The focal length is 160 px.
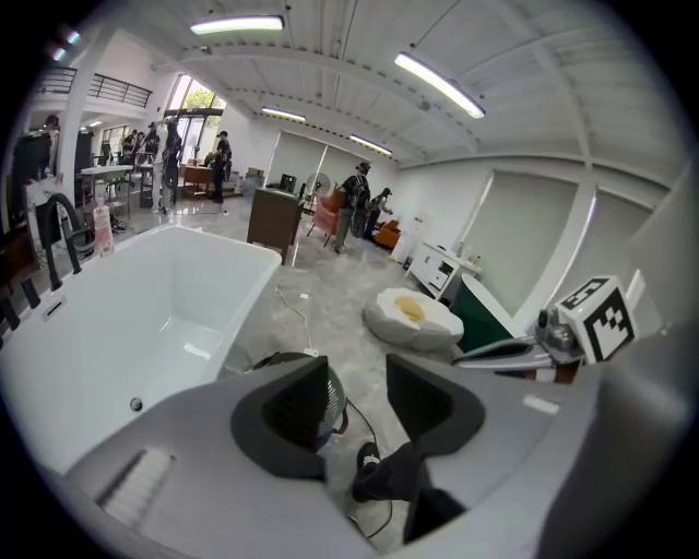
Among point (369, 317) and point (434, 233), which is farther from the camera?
point (434, 233)

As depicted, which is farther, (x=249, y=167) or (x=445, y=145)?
(x=249, y=167)

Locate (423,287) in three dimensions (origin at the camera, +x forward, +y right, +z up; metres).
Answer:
(2.871, 1.266, -0.187)

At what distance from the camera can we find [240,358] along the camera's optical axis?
384mm

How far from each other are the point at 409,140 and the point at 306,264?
4.030 meters

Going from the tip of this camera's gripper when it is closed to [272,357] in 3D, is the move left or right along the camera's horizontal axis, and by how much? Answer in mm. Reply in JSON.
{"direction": "left", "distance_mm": 331}

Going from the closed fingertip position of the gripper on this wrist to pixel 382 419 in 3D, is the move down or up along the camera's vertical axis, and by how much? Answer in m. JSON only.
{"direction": "down", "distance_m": 0.729}

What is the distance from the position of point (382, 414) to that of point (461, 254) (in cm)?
258.5

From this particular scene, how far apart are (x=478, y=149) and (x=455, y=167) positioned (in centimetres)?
84.3

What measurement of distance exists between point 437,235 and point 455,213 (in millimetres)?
565

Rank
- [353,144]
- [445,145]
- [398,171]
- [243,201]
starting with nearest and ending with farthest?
[445,145] → [243,201] → [353,144] → [398,171]

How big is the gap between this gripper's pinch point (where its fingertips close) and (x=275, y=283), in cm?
74.7

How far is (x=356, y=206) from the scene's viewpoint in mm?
2391

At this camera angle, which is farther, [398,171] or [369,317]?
[398,171]

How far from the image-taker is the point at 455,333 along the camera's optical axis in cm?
116.7

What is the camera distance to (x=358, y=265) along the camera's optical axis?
2622 mm

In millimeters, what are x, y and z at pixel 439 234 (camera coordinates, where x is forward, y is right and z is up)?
(3044, 1725, 871)

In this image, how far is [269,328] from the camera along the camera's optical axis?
33.87 inches

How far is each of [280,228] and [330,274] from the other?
0.793 metres

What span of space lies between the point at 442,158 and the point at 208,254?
4595mm

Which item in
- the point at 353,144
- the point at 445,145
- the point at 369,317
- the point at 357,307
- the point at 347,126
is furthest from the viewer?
the point at 353,144

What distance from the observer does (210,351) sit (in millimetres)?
644

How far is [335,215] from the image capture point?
2.670 meters

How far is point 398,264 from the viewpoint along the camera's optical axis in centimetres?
358.3

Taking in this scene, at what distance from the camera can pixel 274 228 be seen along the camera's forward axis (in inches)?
61.41

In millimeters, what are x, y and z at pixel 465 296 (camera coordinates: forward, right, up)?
(1597, 1224, -208)

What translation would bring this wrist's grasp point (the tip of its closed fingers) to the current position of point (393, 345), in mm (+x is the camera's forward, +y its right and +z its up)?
(1191, 327, -517)
